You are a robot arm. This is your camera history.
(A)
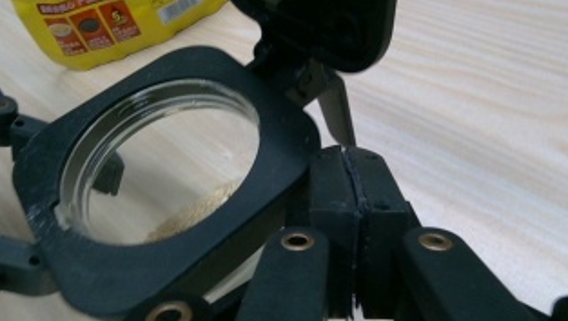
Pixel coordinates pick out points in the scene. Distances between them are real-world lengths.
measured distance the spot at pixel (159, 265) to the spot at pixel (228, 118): 16 cm
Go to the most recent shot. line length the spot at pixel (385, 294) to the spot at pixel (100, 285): 6 cm
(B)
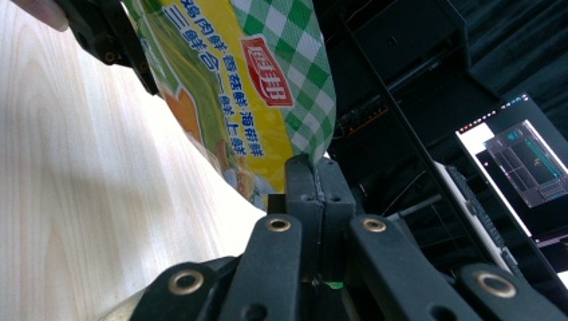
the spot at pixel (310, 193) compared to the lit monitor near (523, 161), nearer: The spot at pixel (310, 193)
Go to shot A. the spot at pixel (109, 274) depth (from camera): 9 cm
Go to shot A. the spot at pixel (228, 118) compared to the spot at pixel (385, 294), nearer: The spot at pixel (385, 294)
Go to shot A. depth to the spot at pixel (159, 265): 8 cm
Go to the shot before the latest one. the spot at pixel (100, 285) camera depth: 8 cm
